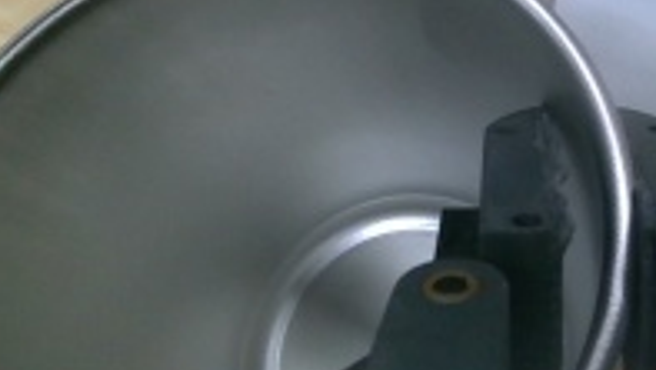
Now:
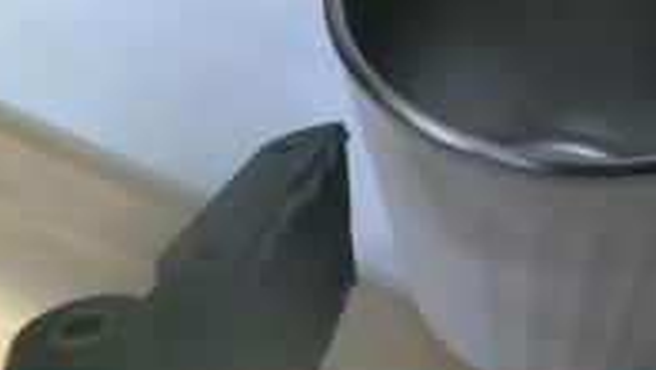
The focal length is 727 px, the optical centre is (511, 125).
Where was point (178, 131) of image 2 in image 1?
hidden
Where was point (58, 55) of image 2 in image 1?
out of view
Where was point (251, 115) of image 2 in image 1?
hidden
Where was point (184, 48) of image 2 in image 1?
out of view
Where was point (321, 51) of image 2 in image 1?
out of view
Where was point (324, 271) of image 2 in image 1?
on the gripper
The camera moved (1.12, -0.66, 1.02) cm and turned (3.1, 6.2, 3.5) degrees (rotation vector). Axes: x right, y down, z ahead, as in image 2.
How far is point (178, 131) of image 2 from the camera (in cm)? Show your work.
Match in image 1: hidden, so can't triangulate
Estimated depth ≈ 23.3 cm
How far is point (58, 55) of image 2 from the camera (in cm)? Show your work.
Match in image 1: out of view, so can't triangulate
Estimated depth ≈ 25.6 cm
